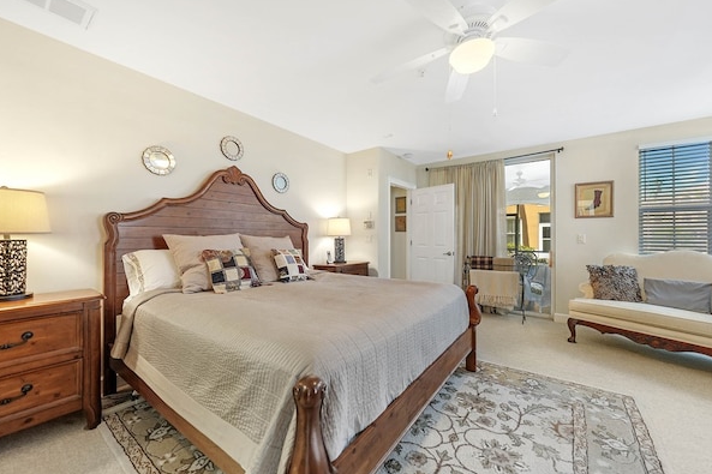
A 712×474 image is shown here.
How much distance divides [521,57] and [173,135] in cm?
283

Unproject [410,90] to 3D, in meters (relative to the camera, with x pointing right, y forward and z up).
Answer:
(0.50, 2.75, 1.36)

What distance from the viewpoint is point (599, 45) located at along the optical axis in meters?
2.10

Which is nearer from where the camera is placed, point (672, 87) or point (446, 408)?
point (446, 408)

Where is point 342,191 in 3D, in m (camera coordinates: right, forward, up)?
(-0.21, 4.67, 0.72)

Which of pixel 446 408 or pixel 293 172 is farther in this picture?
pixel 293 172

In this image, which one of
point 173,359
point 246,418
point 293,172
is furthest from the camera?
point 293,172

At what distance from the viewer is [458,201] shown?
16.1 ft

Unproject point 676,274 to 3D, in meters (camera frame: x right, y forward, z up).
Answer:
(3.39, 3.09, -0.40)

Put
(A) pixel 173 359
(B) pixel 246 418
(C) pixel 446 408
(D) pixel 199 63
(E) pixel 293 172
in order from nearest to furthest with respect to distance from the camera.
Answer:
(B) pixel 246 418, (A) pixel 173 359, (C) pixel 446 408, (D) pixel 199 63, (E) pixel 293 172

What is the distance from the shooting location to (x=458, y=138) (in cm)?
402

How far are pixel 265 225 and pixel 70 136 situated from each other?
5.65 feet

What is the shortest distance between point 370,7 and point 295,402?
2088mm

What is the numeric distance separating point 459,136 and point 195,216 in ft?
10.9

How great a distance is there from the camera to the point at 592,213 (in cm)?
386

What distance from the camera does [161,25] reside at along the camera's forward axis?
1.96 metres

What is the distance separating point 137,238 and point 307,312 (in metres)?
1.77

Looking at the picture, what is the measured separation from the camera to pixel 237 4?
5.83 feet

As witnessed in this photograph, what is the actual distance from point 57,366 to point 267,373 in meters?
1.50

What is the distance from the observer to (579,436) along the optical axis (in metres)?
1.70

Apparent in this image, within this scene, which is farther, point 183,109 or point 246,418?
point 183,109

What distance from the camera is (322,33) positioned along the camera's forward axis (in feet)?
6.53

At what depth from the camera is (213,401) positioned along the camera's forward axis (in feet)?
4.15
